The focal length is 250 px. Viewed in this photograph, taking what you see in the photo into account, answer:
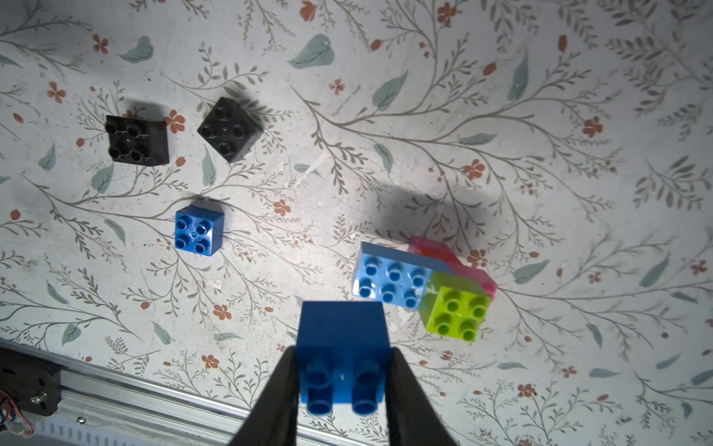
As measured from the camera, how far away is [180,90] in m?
0.193

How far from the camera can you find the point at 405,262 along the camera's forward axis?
16.6 centimetres

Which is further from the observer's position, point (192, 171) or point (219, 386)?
point (219, 386)

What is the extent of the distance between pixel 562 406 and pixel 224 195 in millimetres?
408

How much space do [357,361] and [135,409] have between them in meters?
0.371

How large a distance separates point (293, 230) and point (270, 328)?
104 mm

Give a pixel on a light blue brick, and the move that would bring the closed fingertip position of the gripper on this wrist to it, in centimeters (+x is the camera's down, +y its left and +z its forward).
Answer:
[390,275], offset (-1.5, -2.9, 7.2)

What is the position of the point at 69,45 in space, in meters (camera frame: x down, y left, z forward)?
(-0.120, 0.207, 0.186)

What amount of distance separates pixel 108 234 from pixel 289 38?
0.751ft

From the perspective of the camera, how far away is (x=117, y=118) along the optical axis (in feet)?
0.596

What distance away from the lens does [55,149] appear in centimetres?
20.8

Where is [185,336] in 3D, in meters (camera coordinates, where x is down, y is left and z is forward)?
(0.115, 0.169, 0.261)

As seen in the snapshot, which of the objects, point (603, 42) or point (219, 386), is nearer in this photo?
point (603, 42)

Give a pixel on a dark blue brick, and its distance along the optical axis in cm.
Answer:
(341,332), 8.6 cm

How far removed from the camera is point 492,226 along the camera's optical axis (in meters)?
0.217

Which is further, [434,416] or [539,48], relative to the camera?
[539,48]

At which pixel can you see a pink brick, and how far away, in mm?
(477, 279), 171 mm

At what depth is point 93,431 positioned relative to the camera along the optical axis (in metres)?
0.305

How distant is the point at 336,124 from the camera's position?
197 mm

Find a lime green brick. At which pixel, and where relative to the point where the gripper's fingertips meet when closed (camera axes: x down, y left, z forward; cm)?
[456,310], offset (0.1, -6.6, 5.6)

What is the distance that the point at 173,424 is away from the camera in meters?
0.300
